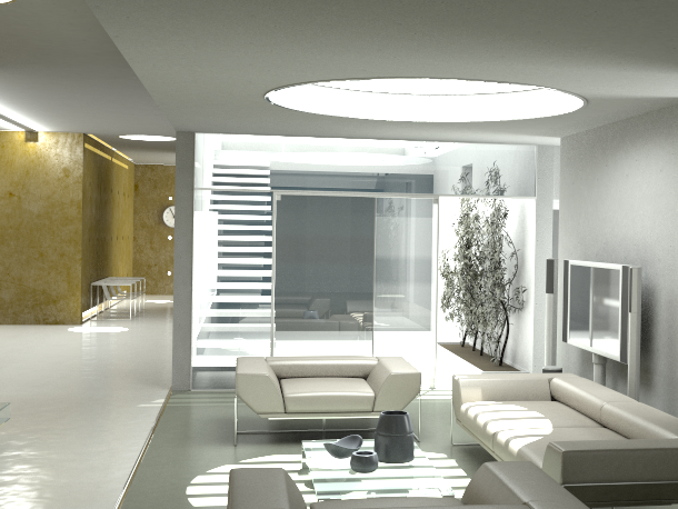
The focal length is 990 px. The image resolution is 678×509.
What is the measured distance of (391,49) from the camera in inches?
213

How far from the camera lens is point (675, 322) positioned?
23.6ft

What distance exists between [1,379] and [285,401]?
15.4ft

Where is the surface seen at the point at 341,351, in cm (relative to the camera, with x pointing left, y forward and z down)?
(-3, 1061, 104)

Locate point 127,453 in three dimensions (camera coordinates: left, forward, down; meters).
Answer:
(1.57, 7.56, 1.49)

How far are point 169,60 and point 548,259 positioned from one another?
4.74 metres

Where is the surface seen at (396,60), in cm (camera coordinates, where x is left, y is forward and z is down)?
(-34, 576, -114)

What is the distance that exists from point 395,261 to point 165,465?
13.6ft

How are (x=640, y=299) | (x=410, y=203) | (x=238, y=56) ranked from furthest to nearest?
(x=410, y=203)
(x=640, y=299)
(x=238, y=56)

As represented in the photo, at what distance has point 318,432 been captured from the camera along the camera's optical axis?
833cm

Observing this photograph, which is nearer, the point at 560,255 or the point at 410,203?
the point at 560,255

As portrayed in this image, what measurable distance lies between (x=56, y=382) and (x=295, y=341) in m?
2.65

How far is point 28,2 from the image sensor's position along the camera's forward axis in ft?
24.0

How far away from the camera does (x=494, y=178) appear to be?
1076cm

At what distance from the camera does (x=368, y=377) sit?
860cm

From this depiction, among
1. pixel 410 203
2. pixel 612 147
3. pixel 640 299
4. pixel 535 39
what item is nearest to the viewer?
pixel 535 39

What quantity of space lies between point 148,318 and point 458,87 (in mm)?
11572

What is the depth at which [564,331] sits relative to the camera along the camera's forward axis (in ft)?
29.8

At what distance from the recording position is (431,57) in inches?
221

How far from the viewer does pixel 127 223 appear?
2397 cm

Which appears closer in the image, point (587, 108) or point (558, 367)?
point (587, 108)

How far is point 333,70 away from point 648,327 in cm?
338

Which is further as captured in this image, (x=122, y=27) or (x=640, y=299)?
(x=640, y=299)
